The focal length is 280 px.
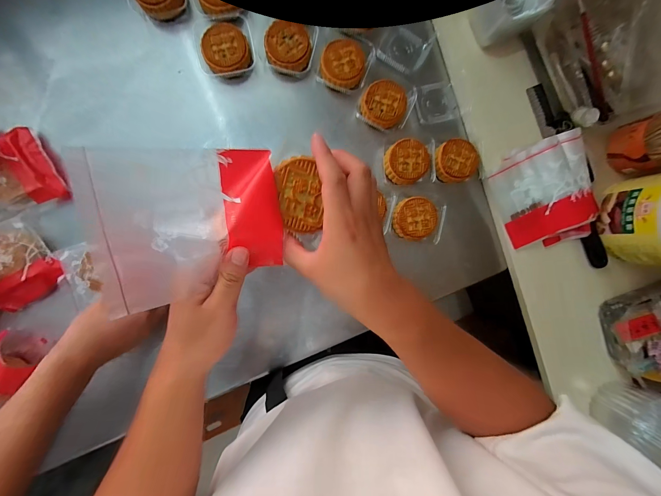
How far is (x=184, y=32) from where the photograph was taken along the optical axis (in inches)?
17.35

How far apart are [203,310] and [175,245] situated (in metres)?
0.054

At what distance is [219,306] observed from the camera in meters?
0.216

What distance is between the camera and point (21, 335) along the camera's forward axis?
1.320 feet

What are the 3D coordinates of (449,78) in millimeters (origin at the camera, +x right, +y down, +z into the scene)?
(195, -278, 459)

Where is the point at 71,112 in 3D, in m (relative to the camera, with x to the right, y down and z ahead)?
(-0.386, -0.202, 0.419)

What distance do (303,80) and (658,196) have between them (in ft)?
1.775

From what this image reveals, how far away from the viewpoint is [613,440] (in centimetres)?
21.4

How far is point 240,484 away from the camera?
0.247 meters

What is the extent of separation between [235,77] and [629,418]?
802mm

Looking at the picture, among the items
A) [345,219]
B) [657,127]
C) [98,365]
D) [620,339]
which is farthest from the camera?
[620,339]

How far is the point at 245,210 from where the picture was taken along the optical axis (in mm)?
226

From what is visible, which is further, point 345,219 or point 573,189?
point 573,189

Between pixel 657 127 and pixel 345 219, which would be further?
pixel 657 127

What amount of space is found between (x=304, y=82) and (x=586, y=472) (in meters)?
0.534

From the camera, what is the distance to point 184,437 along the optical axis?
9.20 inches

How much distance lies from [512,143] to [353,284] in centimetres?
41.0

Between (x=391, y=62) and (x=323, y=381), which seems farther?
(x=391, y=62)

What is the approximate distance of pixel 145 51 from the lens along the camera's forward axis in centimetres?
44.2

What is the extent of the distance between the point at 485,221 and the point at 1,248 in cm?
72.3

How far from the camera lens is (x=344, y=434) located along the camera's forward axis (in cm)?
25.9

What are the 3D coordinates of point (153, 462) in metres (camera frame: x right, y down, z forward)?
(-0.140, 0.169, 0.221)

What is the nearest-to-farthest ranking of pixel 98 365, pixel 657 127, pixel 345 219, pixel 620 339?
pixel 345 219
pixel 98 365
pixel 657 127
pixel 620 339
